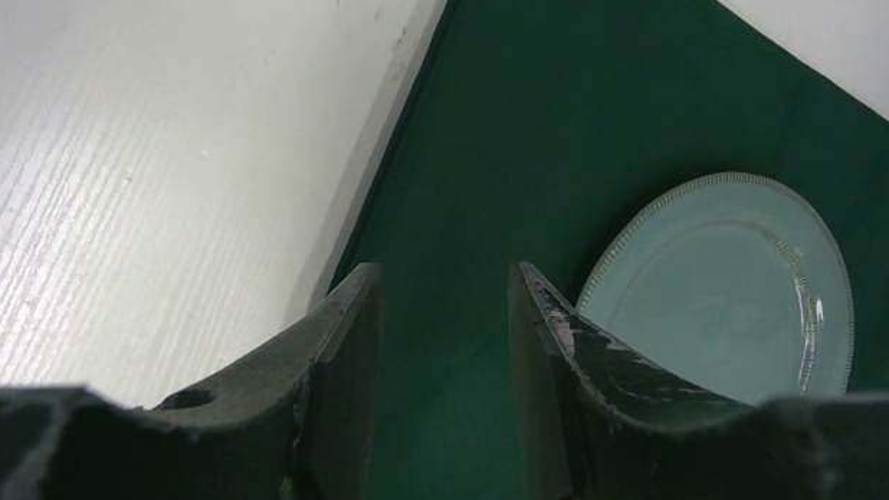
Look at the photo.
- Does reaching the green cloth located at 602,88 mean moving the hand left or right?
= right
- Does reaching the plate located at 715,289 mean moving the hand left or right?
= right
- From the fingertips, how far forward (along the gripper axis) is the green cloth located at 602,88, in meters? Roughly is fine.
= 0.18
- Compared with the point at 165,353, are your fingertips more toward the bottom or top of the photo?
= top
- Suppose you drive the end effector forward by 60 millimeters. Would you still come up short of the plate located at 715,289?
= yes
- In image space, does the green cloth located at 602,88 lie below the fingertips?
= no
